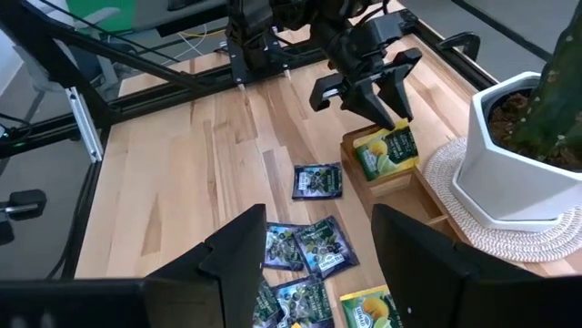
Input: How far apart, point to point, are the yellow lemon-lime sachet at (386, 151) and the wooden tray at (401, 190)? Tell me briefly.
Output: Looks like 6.0 centimetres.
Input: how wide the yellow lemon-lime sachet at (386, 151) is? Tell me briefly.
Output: I'd say 7.7 centimetres.
